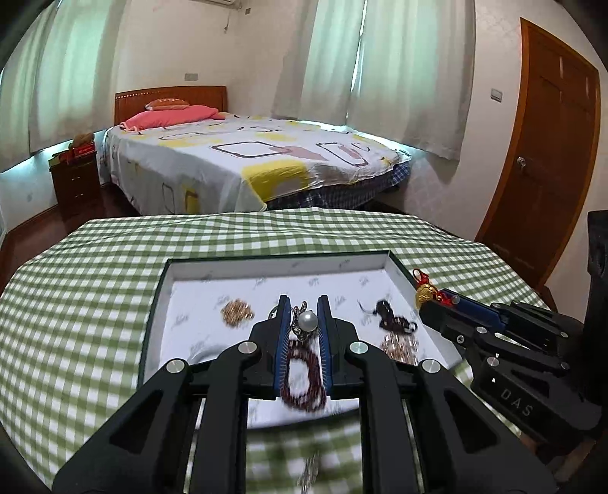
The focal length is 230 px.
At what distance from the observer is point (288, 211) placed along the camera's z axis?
53.6cm

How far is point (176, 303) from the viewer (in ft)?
0.840

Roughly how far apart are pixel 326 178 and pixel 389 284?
0.503 meters

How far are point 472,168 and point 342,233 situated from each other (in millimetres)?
1451

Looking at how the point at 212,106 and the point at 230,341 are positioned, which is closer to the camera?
the point at 230,341

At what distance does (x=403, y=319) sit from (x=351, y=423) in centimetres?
14.4

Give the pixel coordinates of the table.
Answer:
(95, 304)

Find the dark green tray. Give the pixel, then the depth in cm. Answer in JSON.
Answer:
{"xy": [152, 312], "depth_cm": 20.2}

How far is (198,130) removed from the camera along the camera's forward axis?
3.773 ft

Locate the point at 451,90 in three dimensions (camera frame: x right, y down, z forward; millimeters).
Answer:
(979, -1028, 1062)

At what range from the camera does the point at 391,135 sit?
4.780ft

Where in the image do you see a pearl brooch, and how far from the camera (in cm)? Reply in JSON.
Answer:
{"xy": [306, 322], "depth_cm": 12.3}

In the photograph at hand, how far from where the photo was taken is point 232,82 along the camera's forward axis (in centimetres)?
220.4

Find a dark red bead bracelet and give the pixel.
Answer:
[300,380]

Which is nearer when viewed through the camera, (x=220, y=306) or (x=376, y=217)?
(x=220, y=306)

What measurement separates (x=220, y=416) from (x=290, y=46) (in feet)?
7.756

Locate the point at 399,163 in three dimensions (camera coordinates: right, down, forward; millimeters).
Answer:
(635, -545, 1406)

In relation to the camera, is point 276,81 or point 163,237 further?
point 276,81

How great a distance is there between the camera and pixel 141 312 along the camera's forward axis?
0.762 ft

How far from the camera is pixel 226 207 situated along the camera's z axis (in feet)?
1.768

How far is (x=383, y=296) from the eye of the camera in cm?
31.9
